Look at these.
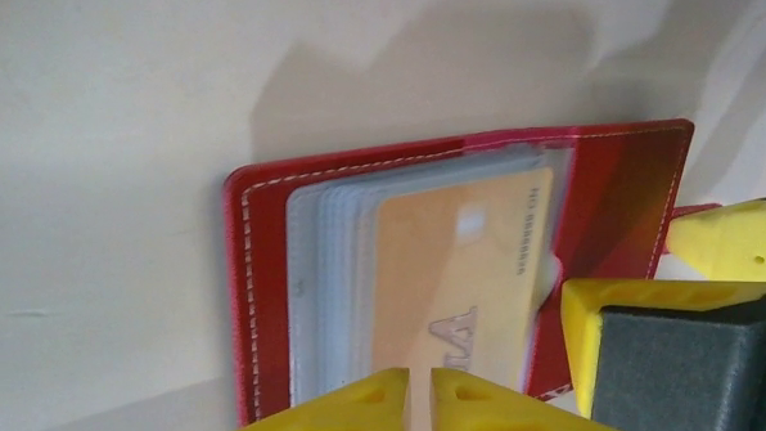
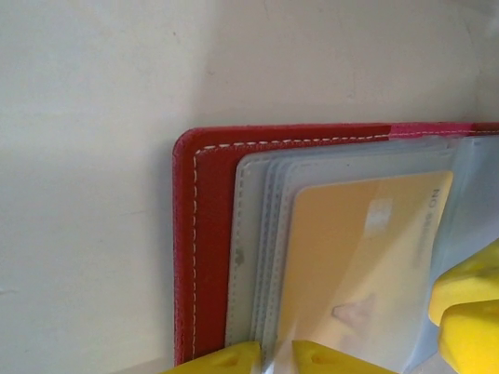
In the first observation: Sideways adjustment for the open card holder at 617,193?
0.066 m right

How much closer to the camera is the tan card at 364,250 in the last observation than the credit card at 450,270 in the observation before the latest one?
0.021 m

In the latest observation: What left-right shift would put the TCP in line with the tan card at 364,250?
0.025 m right

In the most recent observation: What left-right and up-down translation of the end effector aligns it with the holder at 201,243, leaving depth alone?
0.014 m left, 0.037 m up

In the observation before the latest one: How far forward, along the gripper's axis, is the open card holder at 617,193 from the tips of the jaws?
0.084 m

